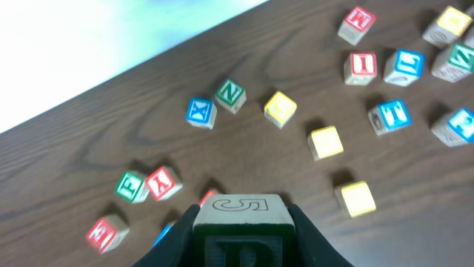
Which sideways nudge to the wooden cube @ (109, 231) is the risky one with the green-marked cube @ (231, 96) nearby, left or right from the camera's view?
right
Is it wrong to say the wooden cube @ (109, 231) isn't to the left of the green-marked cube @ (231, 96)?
yes
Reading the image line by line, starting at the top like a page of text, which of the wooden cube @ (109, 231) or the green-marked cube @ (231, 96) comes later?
the wooden cube
